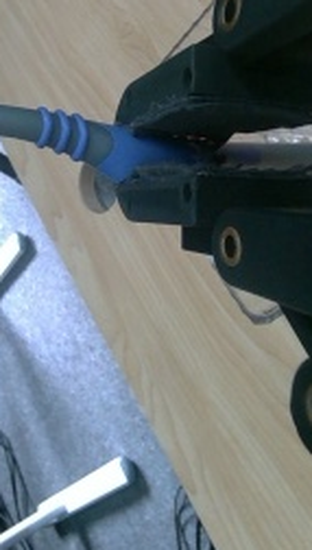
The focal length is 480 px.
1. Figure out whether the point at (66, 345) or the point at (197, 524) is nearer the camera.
the point at (197, 524)
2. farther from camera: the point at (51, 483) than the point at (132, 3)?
yep
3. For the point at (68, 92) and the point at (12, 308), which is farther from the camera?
the point at (12, 308)
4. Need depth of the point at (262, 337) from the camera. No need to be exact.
0.3 m
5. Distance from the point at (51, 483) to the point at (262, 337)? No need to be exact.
1.5 m
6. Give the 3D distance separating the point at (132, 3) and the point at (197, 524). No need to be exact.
1.2 m
